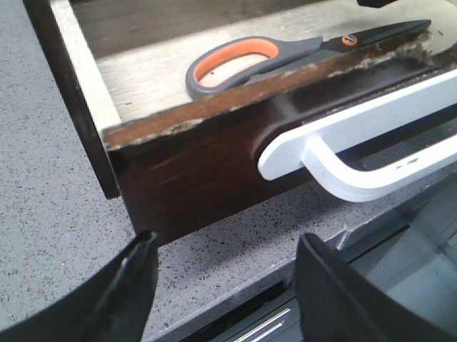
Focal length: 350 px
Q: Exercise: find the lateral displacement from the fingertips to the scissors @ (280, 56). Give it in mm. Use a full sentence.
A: To be in line with the scissors @ (280, 56), the fingertips should slide 41 millimetres to the right.
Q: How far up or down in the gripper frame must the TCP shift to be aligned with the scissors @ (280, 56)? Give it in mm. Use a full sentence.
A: The up/down offset of the scissors @ (280, 56) from the tool axis, in the end effector's frame, is 50 millimetres up.
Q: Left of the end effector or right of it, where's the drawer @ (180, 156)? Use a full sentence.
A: Horizontally, the drawer @ (180, 156) is offset from the gripper to the left.
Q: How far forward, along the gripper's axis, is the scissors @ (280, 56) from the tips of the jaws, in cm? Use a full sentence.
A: The forward offset of the scissors @ (280, 56) from the gripper's fingertips along the approach axis is 17.4 centimetres.
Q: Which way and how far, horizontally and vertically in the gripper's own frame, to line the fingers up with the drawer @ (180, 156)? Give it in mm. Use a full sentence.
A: The alignment correction needed for the drawer @ (180, 156) in gripper coordinates is 16 millimetres to the left and 29 millimetres up.
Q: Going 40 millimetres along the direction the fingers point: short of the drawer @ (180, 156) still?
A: no
